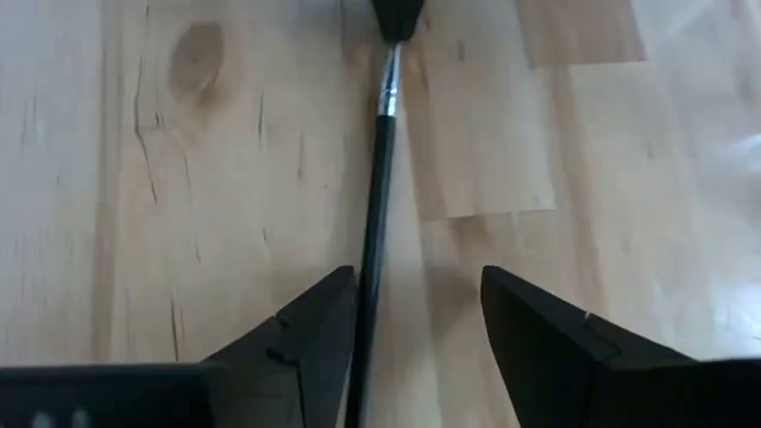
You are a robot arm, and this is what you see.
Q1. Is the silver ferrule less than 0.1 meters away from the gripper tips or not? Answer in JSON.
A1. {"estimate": true}

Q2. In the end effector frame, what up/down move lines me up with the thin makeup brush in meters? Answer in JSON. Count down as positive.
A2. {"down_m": -0.070}

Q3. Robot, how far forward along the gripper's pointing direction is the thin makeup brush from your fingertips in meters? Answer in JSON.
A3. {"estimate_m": 0.041}

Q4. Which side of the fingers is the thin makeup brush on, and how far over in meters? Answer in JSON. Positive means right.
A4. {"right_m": -0.007}

